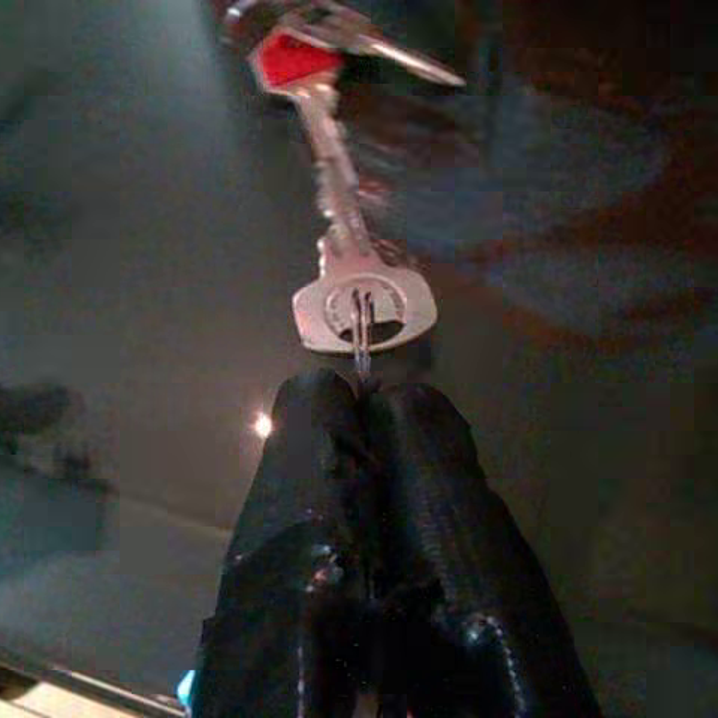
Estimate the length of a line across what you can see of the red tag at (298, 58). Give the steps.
Real size ≈ 1.0 cm
Edge pixels: (291, 36), (304, 76)
Size in the image = √((304 − 291)² + (76 − 36)²) = 42 px
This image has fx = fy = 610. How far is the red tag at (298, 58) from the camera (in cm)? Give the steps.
Depth = focal length × real size / size in the image = 610 × 1.0 / 42 = 14.5 cm
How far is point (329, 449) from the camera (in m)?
0.071
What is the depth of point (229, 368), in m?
0.159
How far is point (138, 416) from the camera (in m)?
0.162
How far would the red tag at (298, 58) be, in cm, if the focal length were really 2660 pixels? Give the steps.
Depth = focal length × real size / size in the image = 2660 × 1.0 / 42 = 63.3 cm
